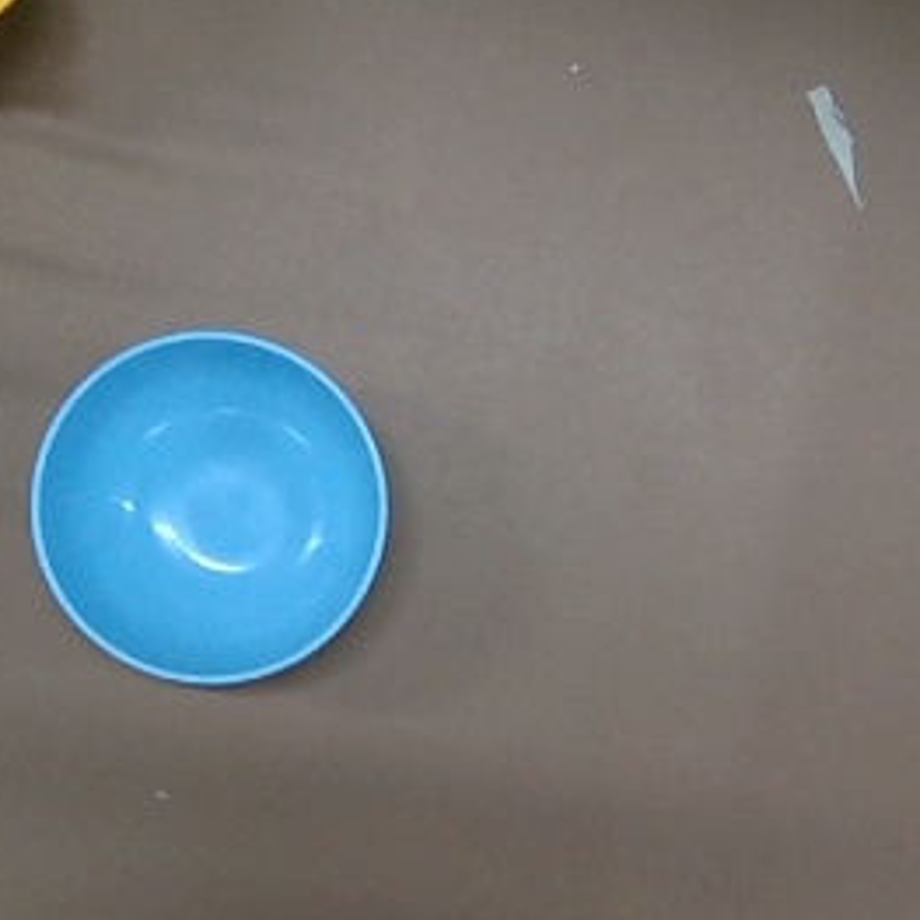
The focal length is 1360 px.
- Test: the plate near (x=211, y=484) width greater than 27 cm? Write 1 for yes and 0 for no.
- 0
